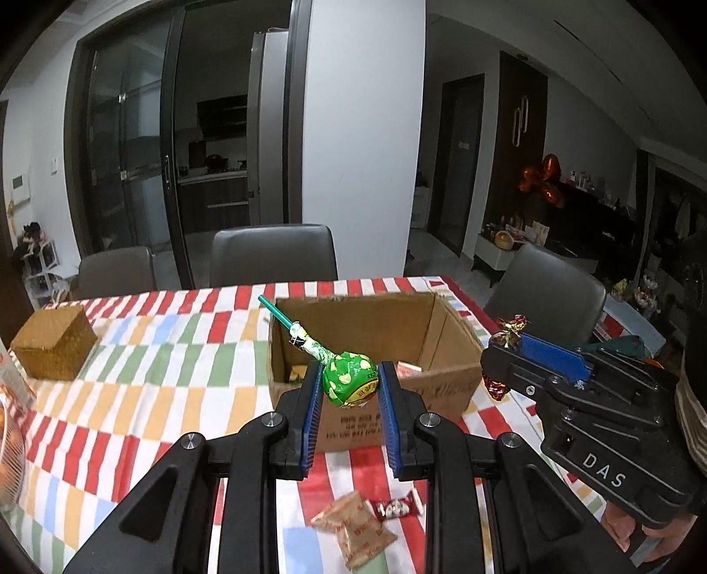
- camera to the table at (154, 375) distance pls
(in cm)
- Roughly 38.7 cm
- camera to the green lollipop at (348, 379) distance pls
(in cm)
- Roughly 10.8 cm
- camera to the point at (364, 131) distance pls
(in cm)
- Roughly 115.9 cm
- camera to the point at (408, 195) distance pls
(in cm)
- Roughly 138.4 cm
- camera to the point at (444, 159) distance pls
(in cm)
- Roughly 302.9 cm
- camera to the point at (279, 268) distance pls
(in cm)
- Roughly 77.0 cm
